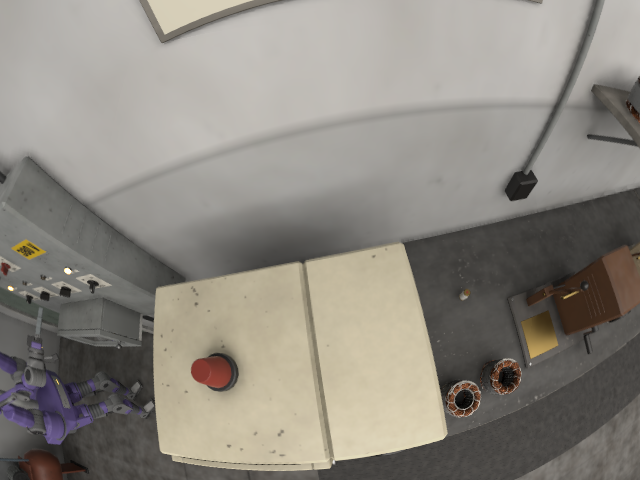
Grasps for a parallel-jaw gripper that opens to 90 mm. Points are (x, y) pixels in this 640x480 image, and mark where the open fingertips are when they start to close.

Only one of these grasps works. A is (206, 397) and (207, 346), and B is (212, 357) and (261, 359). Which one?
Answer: A

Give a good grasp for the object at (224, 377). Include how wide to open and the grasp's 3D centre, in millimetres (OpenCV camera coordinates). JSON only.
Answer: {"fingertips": [[212, 398], [214, 346]], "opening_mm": 88, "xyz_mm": [-173, 214, 390]}

